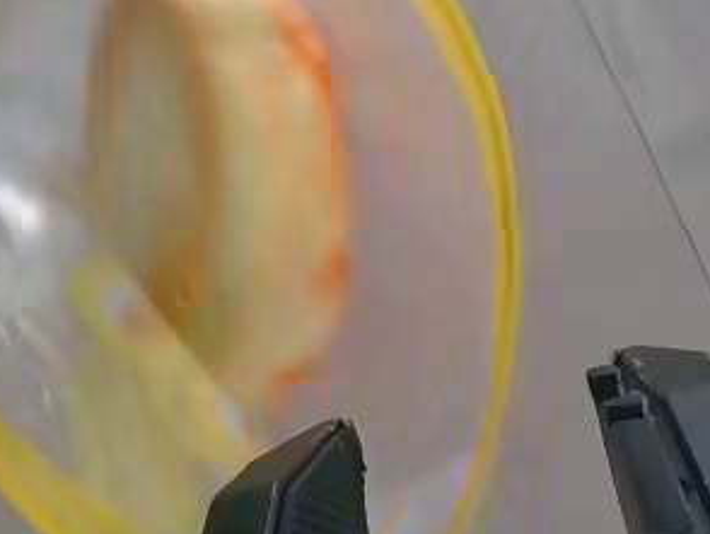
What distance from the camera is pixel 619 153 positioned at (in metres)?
0.319

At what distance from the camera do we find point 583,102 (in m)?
0.318

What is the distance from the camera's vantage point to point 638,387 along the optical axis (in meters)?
0.078

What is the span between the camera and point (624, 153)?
32.0cm

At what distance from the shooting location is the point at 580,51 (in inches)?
12.75

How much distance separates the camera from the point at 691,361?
7.8 cm

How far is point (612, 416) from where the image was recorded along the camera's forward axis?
0.076m

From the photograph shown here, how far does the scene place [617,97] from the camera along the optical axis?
0.326 m
